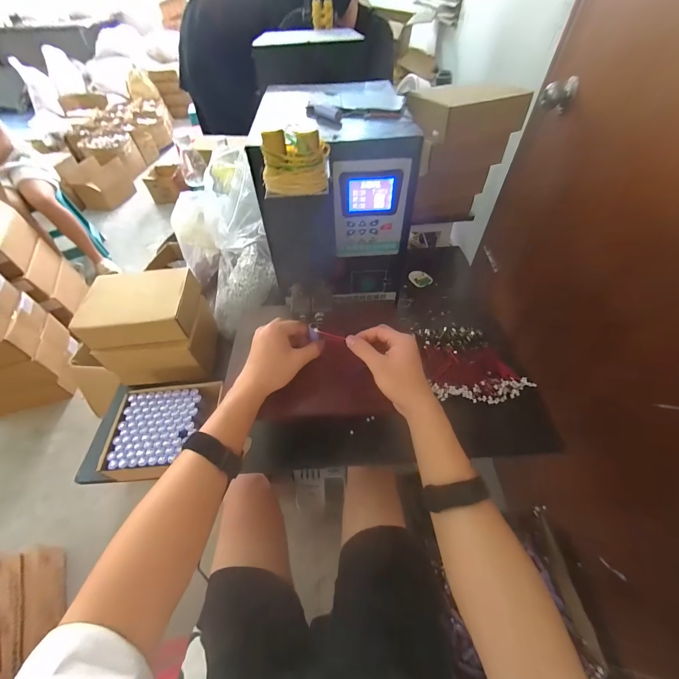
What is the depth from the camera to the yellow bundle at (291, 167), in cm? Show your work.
Opposite edges: (261, 147), (329, 147)
Actual size across the view ~ 6.9 cm
Size in pixels = 329 - 261 = 68 px
Focal length ~ 300 px
Depth = focal length * actual size / size in pixels = 300 * 6.9 / 68 = 30.4 cm
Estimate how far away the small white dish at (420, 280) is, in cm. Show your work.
Opposite edges: (408, 279), (433, 279)
Actual size across the view ~ 6.3 cm
Size in pixels = 433 - 408 = 25 px
Depth = focal length * actual size / size in pixels = 300 * 6.3 / 25 = 75.6 cm
